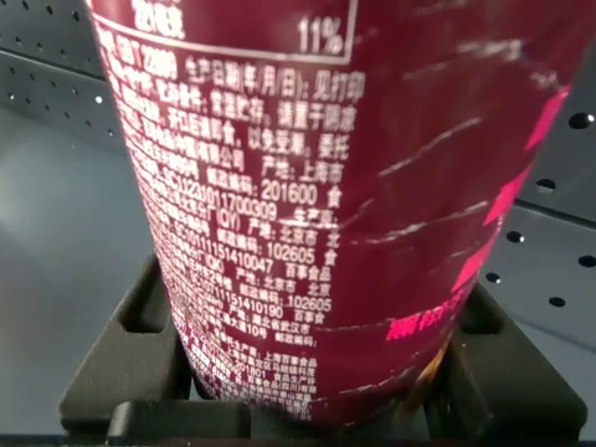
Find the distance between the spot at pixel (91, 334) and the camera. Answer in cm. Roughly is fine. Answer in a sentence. The estimated depth of the spot at pixel (91, 334) from the camera is 18 cm.
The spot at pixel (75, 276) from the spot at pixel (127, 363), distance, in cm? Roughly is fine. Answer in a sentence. The segment joining the spot at pixel (75, 276) and the spot at pixel (127, 363) has a length of 15 cm.
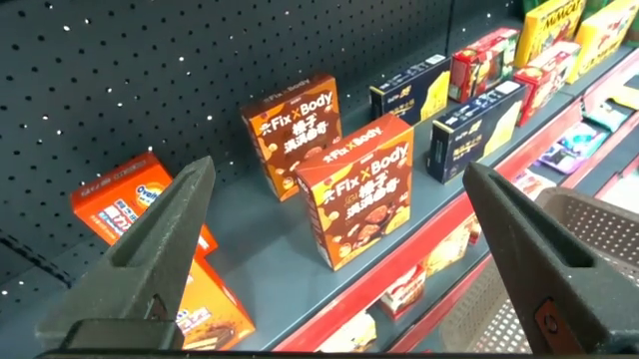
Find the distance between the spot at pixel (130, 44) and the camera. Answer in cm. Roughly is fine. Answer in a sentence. The estimated depth of the spot at pixel (130, 44) from the camera is 41 cm.
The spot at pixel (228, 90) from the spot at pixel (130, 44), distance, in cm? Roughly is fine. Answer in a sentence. The segment joining the spot at pixel (228, 90) and the spot at pixel (130, 44) has a length of 15 cm.
